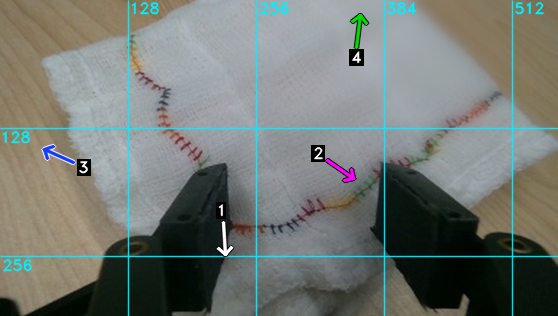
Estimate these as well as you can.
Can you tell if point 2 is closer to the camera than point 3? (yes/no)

yes

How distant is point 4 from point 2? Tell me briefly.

Somewhere around 7.3 centimetres.

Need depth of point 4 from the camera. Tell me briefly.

Point 4 sits about 13.0 centimetres away.

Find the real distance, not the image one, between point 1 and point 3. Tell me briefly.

Somewhere around 8.9 centimetres.

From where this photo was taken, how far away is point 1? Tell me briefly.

8.6 centimetres or so.

